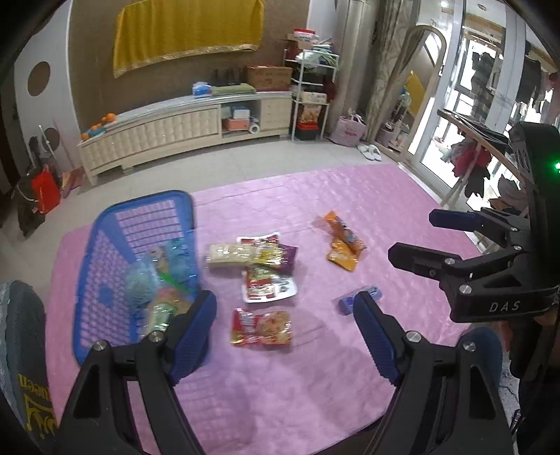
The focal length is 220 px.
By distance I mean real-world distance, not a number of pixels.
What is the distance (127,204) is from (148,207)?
39mm

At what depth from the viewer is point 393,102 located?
1781mm

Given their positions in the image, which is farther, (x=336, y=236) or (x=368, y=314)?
(x=336, y=236)

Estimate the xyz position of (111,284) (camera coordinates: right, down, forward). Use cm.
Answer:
(-27.7, 8.0, 25.6)

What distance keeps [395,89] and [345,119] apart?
761 mm

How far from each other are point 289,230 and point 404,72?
2.237m

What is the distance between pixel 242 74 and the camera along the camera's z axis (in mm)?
1421

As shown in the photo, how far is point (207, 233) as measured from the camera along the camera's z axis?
418mm

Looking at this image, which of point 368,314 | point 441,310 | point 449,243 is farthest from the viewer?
point 449,243

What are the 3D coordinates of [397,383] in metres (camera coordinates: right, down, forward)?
(0.042, 0.055, 0.057)

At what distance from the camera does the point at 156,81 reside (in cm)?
114.4

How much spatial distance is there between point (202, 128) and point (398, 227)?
1.462 meters

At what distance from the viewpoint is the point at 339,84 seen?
147.0 cm

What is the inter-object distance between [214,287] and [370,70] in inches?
83.13

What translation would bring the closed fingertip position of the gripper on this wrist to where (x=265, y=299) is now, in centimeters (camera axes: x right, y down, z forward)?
(-3.0, 6.8, 20.0)

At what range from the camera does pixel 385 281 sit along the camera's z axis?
1.255 feet

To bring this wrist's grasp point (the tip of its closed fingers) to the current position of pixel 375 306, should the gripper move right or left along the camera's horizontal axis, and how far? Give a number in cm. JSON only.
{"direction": "right", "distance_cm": 4.5}

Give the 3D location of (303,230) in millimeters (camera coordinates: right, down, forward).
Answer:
(41, -10, 450)

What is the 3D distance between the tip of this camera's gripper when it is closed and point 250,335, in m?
0.206

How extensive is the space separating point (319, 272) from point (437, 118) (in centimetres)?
191.1

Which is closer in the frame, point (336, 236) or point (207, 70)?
point (336, 236)

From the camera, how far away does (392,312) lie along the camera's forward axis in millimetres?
337

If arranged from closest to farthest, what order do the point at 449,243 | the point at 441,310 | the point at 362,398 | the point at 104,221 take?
1. the point at 362,398
2. the point at 104,221
3. the point at 441,310
4. the point at 449,243

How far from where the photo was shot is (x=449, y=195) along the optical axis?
0.777m

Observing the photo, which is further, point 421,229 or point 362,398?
point 421,229

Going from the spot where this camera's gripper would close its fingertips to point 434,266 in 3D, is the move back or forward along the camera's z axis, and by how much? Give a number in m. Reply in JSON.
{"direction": "back", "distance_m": 0.030}

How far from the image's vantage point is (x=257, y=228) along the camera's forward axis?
1.447 ft
